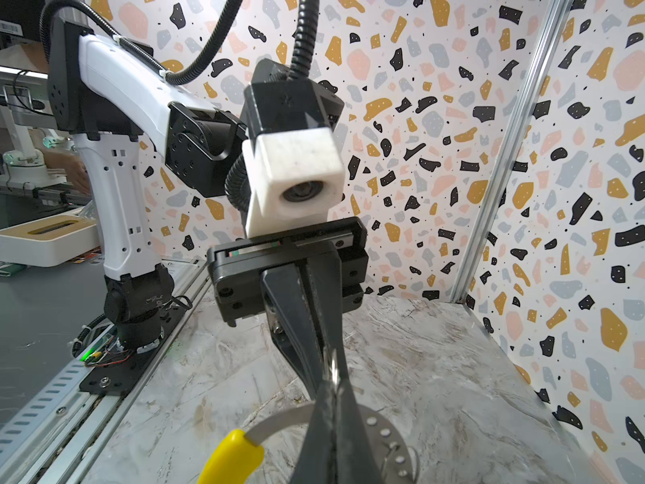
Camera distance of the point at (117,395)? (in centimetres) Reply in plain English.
From the viewpoint of this photo, the point at (117,395) is 42.8 centimetres away.

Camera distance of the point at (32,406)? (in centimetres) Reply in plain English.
From the viewpoint of this photo, the point at (32,406) is 40.1 centimetres away.

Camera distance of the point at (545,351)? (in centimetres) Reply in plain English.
From the viewpoint of this photo, the point at (545,351) is 54.4 centimetres away.

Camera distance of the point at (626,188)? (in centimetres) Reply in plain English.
From the viewpoint of this photo, the point at (626,188) is 43.1 centimetres away.

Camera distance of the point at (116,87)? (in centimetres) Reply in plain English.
From the viewpoint of this photo, the point at (116,87) is 29.6 centimetres away.

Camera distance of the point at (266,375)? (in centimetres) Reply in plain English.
From the viewpoint of this photo, the point at (266,375) is 49.2 centimetres away.

